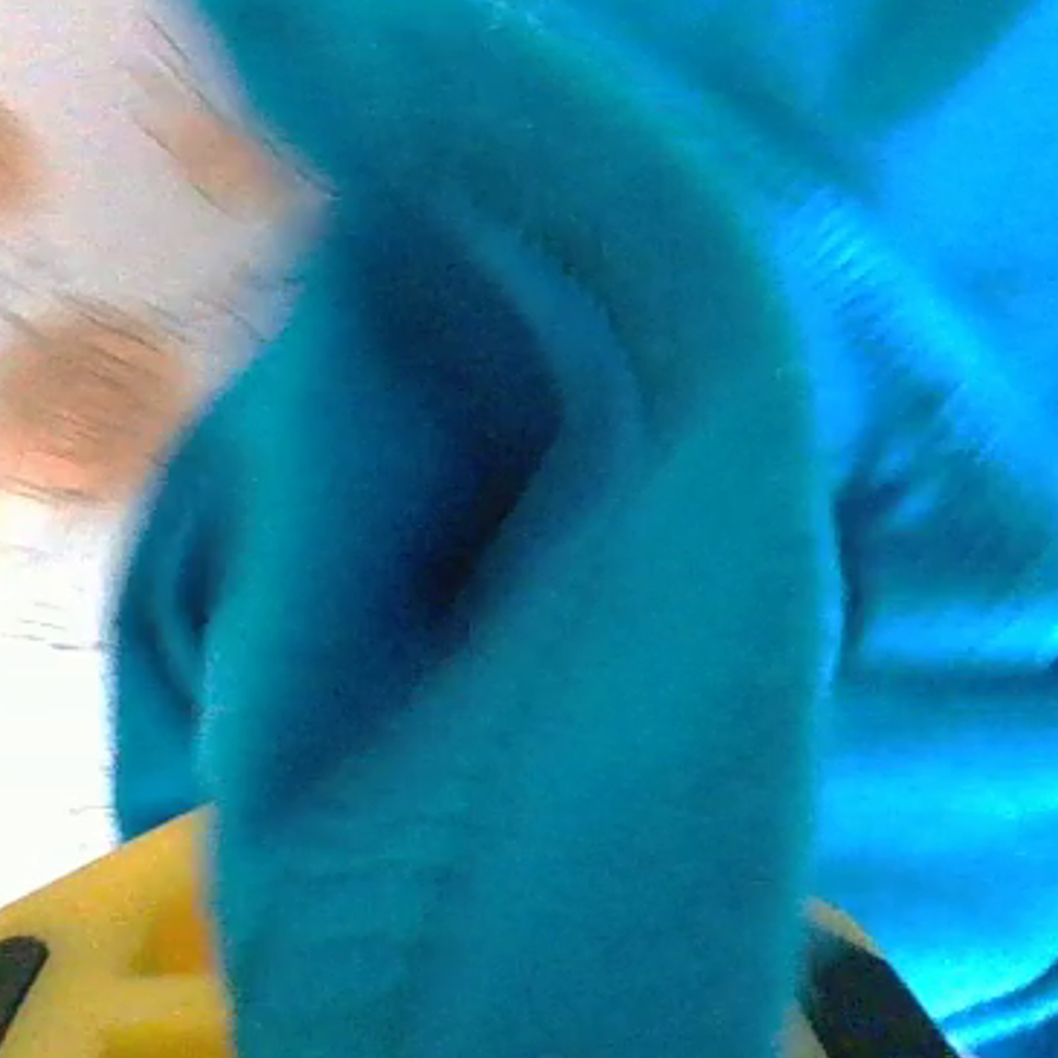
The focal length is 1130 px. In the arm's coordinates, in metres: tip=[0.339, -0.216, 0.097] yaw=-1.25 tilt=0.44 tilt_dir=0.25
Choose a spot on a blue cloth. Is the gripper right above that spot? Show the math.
Blue cloth: at (940, 566)
Where the gripper would land: (386, 617)
Gap right in the image ≈ 0.080 m
Gap up in the image ≈ 0.007 m
Image right, in the arm's axes = (cos(yaw), sin(yaw)) = (cos(-1.25), sin(-1.25)) = (0.315, -0.949)
Image up, in the arm's axes = (-sin(yaw), cos(yaw)) = (0.949, 0.315)
Move = gap right × image right + gap up × image up = 0.080 × (0.315, -0.949) + 0.007 × (0.949, 0.315) = (0.032, -0.074) m
Target = tip + move = (0.339, -0.216) + (0.032, -0.074) = (0.371, -0.290) m
Distance to move = √(0.032² + (-0.074)²) = 0.081 m
Lined up (within 0.02 m)? 0.081 ≥ 0.02, so no
